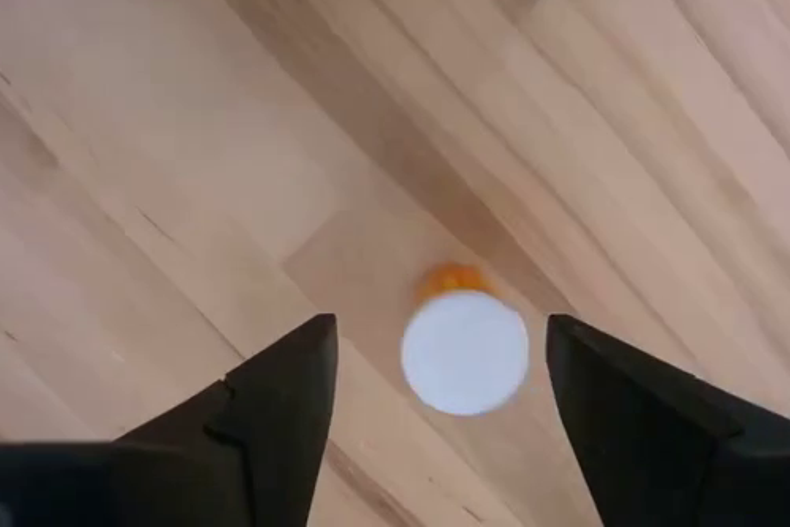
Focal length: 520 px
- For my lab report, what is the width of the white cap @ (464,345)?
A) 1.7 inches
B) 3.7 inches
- A
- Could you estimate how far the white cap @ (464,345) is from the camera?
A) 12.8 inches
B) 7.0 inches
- B
